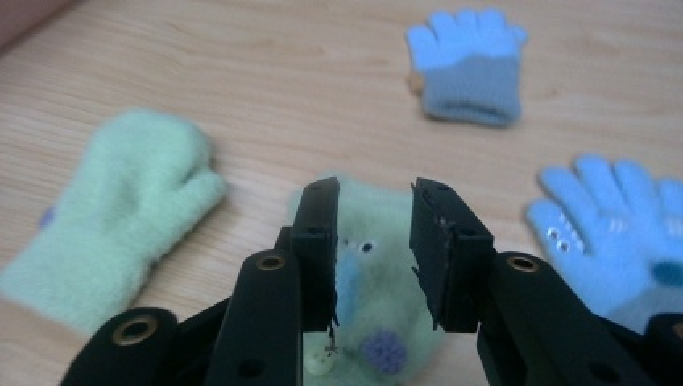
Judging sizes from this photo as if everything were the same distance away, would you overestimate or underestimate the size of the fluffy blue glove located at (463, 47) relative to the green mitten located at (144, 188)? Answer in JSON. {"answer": "underestimate"}
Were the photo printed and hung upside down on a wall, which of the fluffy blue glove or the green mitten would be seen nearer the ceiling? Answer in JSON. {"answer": "the green mitten"}
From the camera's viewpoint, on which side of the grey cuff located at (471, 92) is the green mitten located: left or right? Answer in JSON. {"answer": "left"}
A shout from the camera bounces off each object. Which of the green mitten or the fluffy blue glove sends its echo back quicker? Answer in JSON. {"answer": "the green mitten"}
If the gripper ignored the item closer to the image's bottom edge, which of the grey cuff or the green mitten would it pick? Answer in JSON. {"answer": "the grey cuff"}
